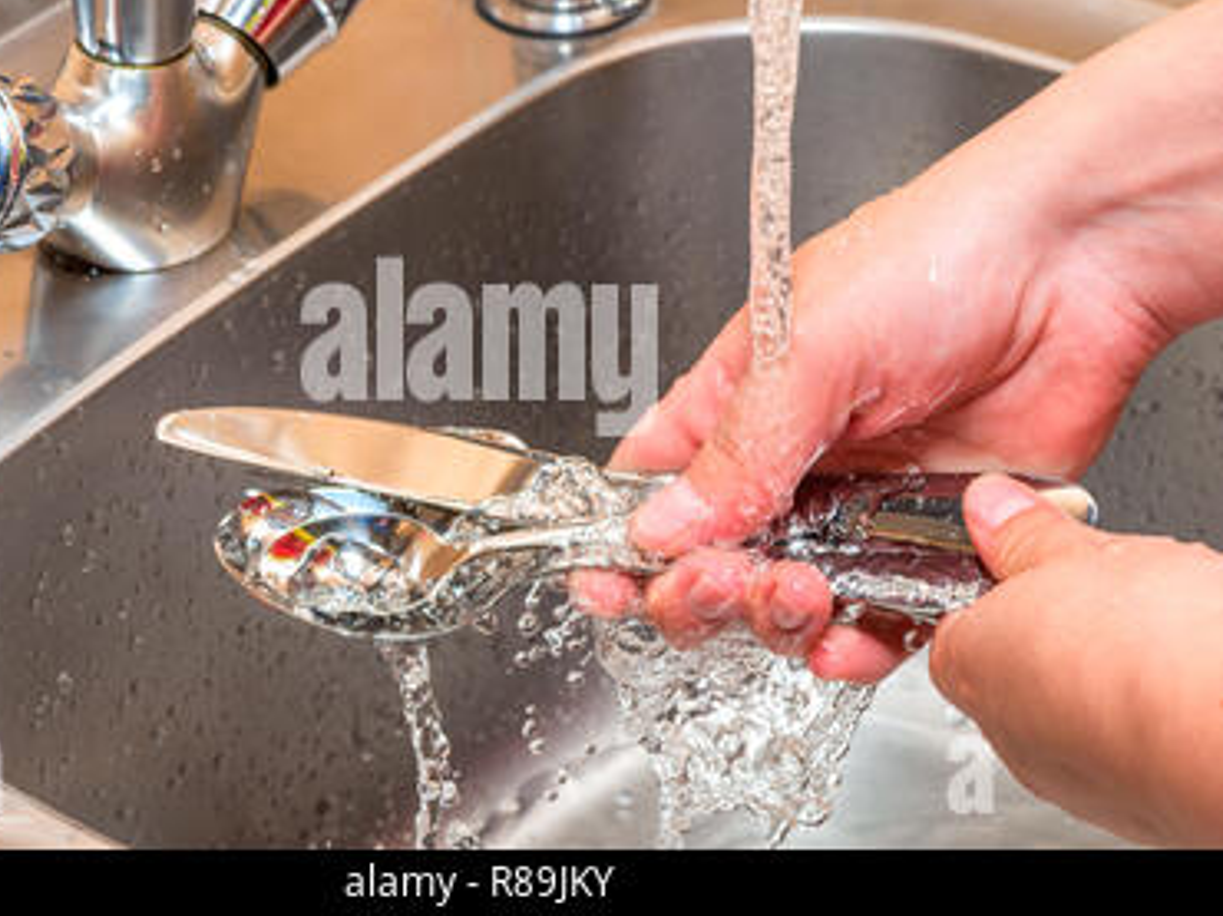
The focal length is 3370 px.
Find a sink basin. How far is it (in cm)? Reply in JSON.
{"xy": [315, 709], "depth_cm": 88.9}
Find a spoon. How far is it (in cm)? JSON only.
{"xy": [401, 563], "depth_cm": 77.6}
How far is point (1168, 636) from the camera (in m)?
0.67
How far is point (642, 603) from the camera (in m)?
0.80
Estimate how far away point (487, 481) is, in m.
0.78
